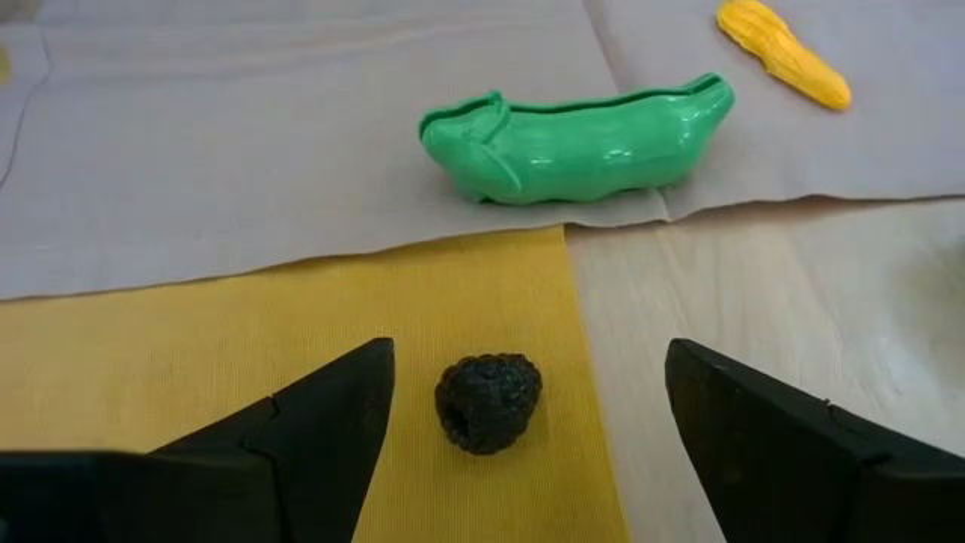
Given a maximum jaw aperture of 2 in, is the small dark berry too wide to be grasped between the jaws?
Options: Yes | No
No
Which horizontal direction does the green pea pod take toward the yellow corn in this image, right or left?
Options: right | left
right
Which horizontal direction does the small dark berry take toward the yellow cloth at pixel (180, 376) in this image, right or left?
Options: right | left
left
Which is it in the photo: is the green pea pod up or down from the small dark berry?
Options: down | up
up
What depth direction, closer to the camera or farther from it, takes the yellow corn to the small dark berry?
Options: closer | farther
closer
